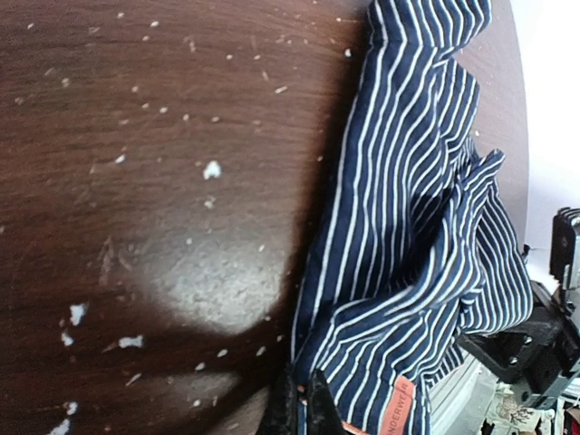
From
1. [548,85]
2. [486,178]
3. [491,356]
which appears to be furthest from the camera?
[548,85]

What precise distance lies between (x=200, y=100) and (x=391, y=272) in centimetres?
8.9

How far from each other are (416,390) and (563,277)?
5.80 inches

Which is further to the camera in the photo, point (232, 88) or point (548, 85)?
point (548, 85)

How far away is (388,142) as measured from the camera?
0.108m

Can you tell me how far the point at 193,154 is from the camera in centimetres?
7.3

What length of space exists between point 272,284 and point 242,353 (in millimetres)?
25

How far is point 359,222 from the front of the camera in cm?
10.2

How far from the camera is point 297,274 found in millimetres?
101

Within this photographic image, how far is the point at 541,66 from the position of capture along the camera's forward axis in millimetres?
396

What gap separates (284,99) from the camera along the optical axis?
3.49 inches

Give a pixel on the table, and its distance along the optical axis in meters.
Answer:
(136, 181), 0.064 meters

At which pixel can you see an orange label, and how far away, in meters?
[400, 410], 0.113 meters

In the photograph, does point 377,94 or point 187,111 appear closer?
point 187,111

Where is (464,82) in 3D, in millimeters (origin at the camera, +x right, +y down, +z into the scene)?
(86, -75, 130)

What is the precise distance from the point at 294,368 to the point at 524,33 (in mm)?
669

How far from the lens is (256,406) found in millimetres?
96

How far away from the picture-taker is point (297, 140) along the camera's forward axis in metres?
0.094

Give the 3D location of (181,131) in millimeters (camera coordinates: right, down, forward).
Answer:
(-29, -23, 70)
